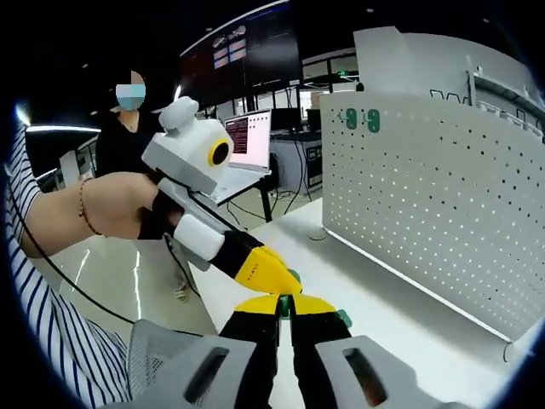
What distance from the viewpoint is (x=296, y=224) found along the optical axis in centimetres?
56.6

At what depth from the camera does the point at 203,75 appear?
53.8cm

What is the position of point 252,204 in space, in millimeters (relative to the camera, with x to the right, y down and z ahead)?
(-419, -58, 2418)

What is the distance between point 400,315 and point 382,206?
230mm

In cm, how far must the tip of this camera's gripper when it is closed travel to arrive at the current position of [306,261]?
31.1

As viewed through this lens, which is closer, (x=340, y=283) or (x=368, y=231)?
(x=340, y=283)

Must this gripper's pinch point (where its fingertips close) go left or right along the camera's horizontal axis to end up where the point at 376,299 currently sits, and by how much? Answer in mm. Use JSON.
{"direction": "right", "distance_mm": 181}

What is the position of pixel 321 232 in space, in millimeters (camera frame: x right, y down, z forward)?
(112, 67, 519)

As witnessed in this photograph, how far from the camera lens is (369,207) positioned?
1.187 ft

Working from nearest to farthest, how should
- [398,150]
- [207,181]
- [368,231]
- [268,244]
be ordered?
1. [207,181]
2. [398,150]
3. [368,231]
4. [268,244]

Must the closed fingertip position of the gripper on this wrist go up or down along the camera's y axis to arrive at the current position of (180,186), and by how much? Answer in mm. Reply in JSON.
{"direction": "up", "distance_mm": 74}

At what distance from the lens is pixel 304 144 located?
2149 millimetres

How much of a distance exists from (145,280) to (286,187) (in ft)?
7.327

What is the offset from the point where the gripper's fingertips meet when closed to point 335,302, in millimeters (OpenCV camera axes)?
(94, 130, 188)

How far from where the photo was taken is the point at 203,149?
0.133m

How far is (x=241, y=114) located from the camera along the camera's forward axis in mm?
694

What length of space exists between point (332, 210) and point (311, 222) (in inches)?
4.56

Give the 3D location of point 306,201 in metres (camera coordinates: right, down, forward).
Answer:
(0.297, -0.101, 2.352)

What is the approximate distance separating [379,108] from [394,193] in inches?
6.40

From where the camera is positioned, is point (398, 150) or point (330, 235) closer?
point (398, 150)

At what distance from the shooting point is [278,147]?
8.049 feet

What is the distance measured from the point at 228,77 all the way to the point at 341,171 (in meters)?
0.522

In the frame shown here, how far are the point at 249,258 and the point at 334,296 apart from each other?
0.948 feet

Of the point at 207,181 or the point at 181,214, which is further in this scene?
the point at 207,181

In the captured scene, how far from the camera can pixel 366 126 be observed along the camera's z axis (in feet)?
0.961

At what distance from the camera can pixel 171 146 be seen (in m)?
0.117

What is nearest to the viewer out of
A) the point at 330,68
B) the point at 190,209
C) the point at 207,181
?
the point at 190,209
